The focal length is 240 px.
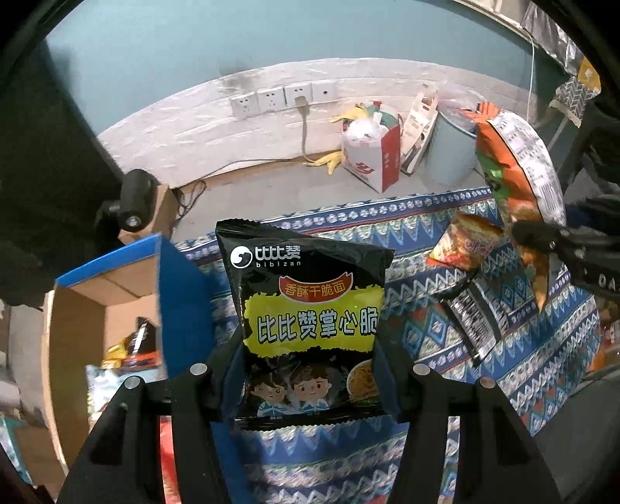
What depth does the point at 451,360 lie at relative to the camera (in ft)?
0.76

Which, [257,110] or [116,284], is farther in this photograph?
[257,110]

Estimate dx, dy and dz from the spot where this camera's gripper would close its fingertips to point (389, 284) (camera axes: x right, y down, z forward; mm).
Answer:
(97, -7, 143)

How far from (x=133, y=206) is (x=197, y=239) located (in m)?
0.53

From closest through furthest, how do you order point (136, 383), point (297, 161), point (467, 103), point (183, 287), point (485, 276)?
point (136, 383) < point (183, 287) < point (485, 276) < point (467, 103) < point (297, 161)

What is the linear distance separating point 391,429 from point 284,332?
20.7cm

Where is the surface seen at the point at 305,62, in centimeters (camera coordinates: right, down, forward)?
(-1.0, -58.3, 51.5)

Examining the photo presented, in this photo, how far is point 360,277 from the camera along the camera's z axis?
4.10 inches

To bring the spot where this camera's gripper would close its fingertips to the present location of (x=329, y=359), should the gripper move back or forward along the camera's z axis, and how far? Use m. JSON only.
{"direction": "back", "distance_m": 0.033}

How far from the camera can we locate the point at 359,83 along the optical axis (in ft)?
1.96

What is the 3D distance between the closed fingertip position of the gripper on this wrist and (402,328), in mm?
169

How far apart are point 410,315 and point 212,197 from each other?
0.81m

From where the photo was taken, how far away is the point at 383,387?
8.1cm

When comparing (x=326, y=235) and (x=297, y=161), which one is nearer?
(x=326, y=235)

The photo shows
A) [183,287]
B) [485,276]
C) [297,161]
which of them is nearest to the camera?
[183,287]

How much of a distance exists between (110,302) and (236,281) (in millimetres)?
327

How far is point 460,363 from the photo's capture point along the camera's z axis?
22.8 cm

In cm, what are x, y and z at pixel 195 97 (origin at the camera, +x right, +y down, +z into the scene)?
(-34.3, -49.9, 53.6)

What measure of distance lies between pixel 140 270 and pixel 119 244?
2.184ft

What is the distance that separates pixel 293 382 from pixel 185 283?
0.17 m

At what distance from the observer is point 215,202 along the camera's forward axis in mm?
826

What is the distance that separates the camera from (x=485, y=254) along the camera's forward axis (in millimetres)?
231

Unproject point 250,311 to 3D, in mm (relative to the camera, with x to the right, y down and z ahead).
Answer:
(-24, 21, 97)

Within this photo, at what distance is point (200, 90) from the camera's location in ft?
1.71

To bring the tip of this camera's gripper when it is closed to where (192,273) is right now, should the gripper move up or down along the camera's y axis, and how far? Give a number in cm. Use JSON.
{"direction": "up", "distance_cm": 2.1}

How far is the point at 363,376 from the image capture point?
9.7 cm

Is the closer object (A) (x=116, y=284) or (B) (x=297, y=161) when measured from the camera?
(A) (x=116, y=284)
